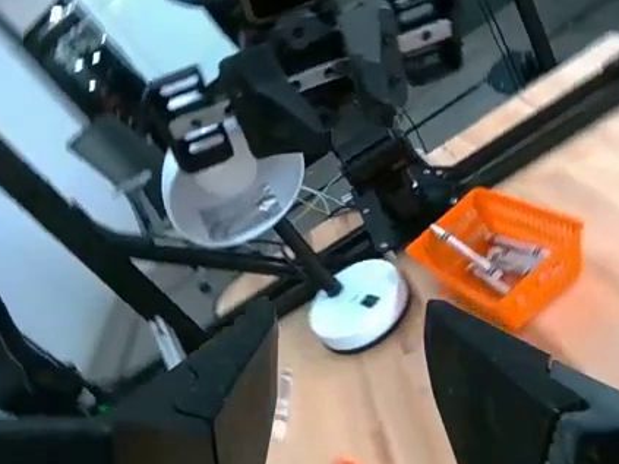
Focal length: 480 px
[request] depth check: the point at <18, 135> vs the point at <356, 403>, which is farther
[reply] point at <18, 135>
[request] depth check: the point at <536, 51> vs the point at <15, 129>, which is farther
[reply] point at <15, 129>
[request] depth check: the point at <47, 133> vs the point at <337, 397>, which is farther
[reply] point at <47, 133>
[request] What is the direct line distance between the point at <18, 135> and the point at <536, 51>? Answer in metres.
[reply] 3.05
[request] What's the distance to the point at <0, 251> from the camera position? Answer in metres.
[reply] 2.61
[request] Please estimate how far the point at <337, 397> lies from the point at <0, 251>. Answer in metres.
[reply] 2.73
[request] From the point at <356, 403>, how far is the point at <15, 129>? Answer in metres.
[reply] 3.16
